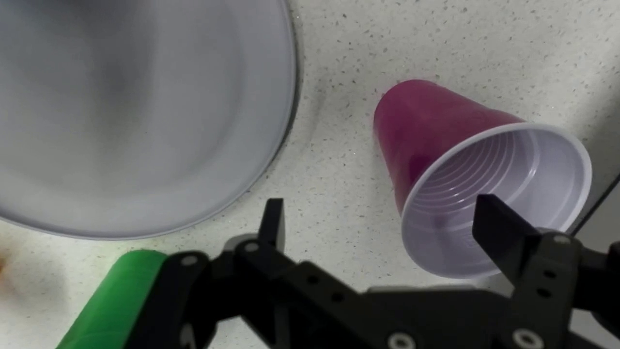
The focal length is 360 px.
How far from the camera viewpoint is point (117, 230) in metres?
0.275

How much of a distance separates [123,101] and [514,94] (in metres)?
0.274

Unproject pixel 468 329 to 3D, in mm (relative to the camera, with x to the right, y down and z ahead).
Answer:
(37, 36, 84)

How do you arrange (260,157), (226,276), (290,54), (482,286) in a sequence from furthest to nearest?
(482,286)
(260,157)
(290,54)
(226,276)

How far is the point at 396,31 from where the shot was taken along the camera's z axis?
22.9 cm

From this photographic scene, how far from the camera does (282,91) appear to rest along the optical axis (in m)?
0.231

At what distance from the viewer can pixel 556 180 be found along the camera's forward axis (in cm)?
17.5

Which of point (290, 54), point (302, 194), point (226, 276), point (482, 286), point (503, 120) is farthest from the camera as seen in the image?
point (482, 286)

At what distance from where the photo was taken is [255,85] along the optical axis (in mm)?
229

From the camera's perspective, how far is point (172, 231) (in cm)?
27.5

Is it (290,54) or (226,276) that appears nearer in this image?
(226,276)

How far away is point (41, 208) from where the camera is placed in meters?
0.262

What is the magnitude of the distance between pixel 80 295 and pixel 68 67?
21.5cm

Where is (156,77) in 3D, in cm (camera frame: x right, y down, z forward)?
(-9.8, -6.1, 22.4)

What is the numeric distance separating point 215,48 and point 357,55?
0.091 m

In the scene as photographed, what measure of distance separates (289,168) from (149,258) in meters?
0.137

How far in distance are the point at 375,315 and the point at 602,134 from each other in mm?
315

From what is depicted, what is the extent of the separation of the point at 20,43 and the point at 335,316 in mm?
243

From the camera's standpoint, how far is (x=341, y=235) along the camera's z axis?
31.6 centimetres

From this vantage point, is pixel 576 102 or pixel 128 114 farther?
pixel 576 102

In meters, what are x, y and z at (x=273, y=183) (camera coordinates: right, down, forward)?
(-0.030, 0.007, 0.280)

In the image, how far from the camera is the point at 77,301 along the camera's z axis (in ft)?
1.072

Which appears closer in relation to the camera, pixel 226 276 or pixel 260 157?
pixel 226 276
